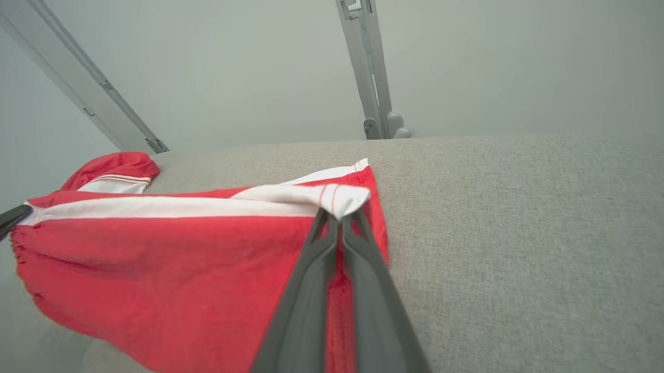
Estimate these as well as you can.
depth order point x=202, y=60 vs point x=157, y=127 - farther: point x=157, y=127
extra depth of point x=403, y=74 over point x=328, y=153: 18.6cm
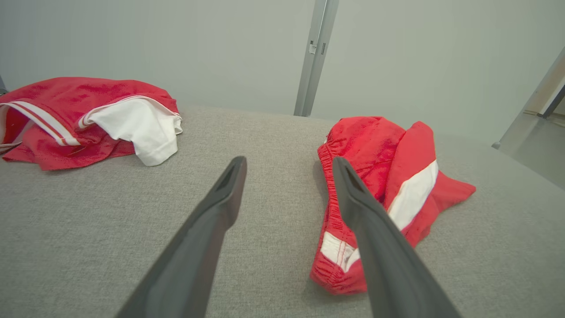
depth order point x=431, y=37 vs point x=318, y=192 - farther: point x=431, y=37
extra depth of point x=411, y=147 over point x=131, y=186: 4.6cm
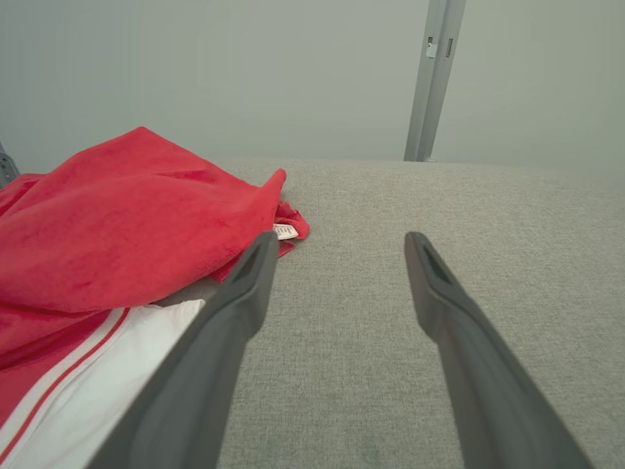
depth order point x=517, y=211 vs point x=423, y=410 - farther: point x=517, y=211
extra depth of point x=405, y=213 over point x=21, y=245: 12.1cm
